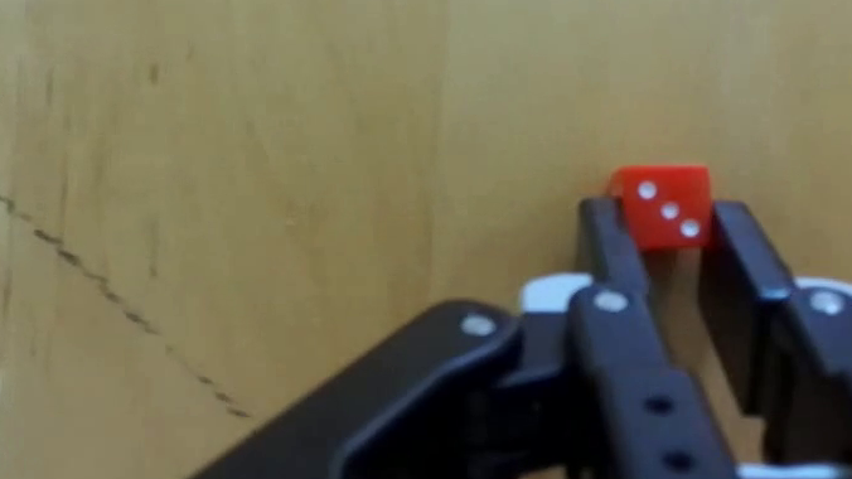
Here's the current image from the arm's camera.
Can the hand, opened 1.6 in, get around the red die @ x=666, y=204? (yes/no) yes
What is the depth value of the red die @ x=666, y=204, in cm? Estimated at 16.7 cm.
